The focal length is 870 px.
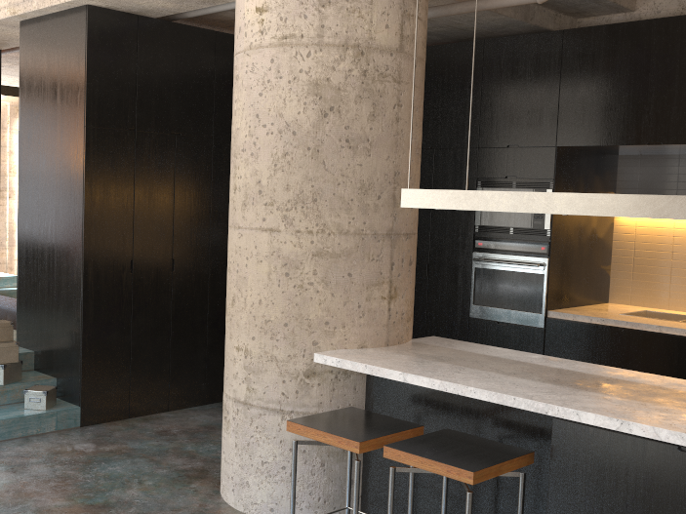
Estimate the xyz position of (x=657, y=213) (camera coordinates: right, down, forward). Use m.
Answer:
(1.20, -0.17, 3.40)

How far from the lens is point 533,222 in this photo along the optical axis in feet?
21.8

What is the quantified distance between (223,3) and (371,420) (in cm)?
321

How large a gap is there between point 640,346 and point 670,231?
131cm

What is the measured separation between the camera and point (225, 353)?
489cm

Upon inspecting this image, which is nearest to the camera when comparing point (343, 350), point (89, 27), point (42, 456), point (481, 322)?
point (343, 350)

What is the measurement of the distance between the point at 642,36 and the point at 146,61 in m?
3.51

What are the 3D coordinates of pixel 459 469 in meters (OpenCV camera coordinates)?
(0.45, 0.83, 3.41)

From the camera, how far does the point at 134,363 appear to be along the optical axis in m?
6.49

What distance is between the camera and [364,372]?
163 inches

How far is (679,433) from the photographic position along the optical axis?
10.3ft

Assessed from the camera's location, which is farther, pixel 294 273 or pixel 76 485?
pixel 76 485

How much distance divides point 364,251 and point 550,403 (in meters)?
1.38

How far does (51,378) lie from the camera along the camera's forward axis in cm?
637

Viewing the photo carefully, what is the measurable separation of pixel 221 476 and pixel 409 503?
1.35 meters

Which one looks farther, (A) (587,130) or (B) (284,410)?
(A) (587,130)

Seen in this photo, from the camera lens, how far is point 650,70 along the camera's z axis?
6.00m

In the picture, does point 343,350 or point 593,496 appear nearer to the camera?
point 593,496

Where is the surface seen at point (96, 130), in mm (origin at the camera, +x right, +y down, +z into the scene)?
(-1763, -906, 6100)

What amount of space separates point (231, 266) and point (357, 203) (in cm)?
82

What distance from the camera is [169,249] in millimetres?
6649

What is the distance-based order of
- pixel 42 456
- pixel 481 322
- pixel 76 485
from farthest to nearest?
pixel 481 322
pixel 42 456
pixel 76 485

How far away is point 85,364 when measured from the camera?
20.3ft
